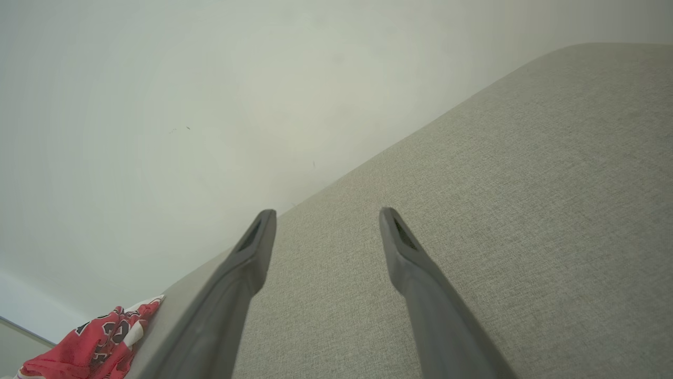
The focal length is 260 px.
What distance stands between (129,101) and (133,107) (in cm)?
1.5

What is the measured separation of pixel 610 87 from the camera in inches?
9.95

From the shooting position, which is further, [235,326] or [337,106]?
[337,106]

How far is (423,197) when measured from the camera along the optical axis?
11.23 inches

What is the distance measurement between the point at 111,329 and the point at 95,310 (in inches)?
30.22

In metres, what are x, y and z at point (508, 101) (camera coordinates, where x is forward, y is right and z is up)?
(0.338, 0.230, 0.114)

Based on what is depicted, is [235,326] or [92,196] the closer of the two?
[235,326]

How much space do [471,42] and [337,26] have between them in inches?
11.03

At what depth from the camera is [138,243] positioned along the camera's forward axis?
2.568ft

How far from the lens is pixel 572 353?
0.444ft

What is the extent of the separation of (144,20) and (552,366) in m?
0.775

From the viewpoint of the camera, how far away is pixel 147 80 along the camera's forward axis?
566 mm

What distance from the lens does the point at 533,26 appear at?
20.18 inches

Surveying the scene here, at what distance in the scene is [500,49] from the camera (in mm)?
535

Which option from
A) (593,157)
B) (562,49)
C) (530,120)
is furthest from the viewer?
(562,49)

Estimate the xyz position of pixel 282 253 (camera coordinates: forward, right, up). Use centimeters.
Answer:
(38.0, -7.8, -9.7)

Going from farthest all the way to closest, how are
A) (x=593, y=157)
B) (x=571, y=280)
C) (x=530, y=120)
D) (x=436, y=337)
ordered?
1. (x=530, y=120)
2. (x=593, y=157)
3. (x=571, y=280)
4. (x=436, y=337)

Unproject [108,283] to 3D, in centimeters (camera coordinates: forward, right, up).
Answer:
(86.7, -78.5, -33.3)

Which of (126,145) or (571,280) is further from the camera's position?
(126,145)

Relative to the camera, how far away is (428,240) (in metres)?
0.240

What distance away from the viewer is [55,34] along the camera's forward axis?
0.526 meters

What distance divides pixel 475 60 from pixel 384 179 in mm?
391

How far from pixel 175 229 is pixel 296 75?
22.30 inches
